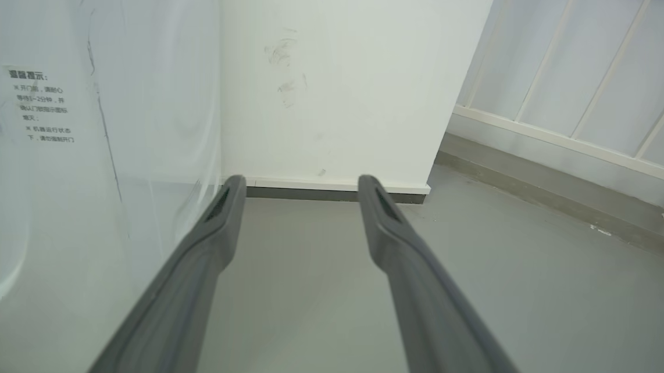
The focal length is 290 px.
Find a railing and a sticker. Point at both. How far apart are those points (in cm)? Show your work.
Railing: pixel (561, 139), depth ≈ 119.6 cm
Sticker: pixel (36, 93), depth ≈ 17.3 cm
Offset in the image plane ≈ 130.5 cm
Depth offset = 119.6 − 17.3 = 102.3 cm
Total distance = √(offset in the image plane² + depth offset²) = √(130.5² + 102.3²) = 165.8 cm
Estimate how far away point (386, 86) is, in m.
0.828
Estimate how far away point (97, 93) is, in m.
0.182
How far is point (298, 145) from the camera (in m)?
0.899
